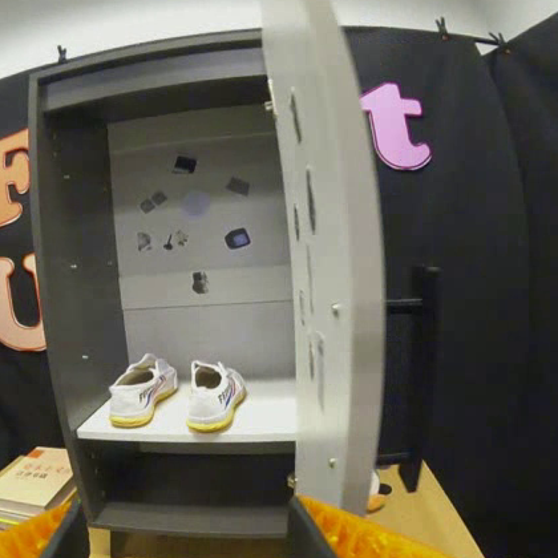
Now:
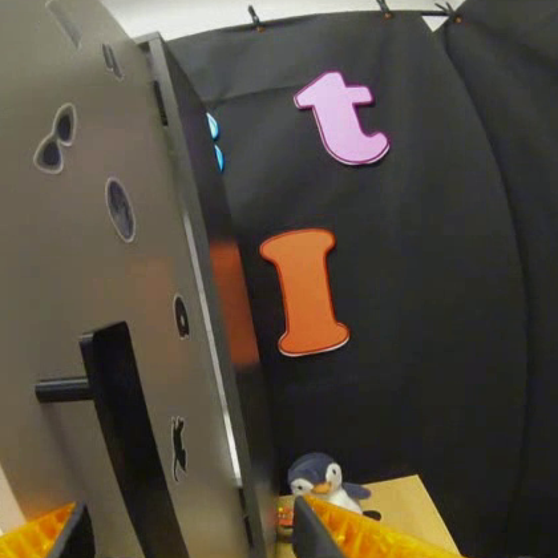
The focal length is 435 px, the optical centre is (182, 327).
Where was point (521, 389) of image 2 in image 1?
[513, 387]
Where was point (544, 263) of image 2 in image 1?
[547, 279]
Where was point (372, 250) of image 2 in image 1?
[404, 250]
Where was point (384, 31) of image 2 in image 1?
[440, 52]
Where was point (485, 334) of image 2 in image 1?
[489, 334]
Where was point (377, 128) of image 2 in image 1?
[423, 139]
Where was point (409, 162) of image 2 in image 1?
[447, 174]
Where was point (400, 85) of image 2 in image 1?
[448, 103]
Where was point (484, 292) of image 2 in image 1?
[493, 298]
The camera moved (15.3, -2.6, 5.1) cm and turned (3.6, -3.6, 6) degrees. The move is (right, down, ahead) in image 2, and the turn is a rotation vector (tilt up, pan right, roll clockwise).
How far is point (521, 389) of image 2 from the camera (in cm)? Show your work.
Match in image 1: (513, 387)
Lens distortion: too large to triangulate
Estimated depth ≈ 76.9 cm
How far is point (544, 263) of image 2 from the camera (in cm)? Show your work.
Match in image 1: (547, 279)
Lens distortion: too large to triangulate
Estimated depth ≈ 69.0 cm
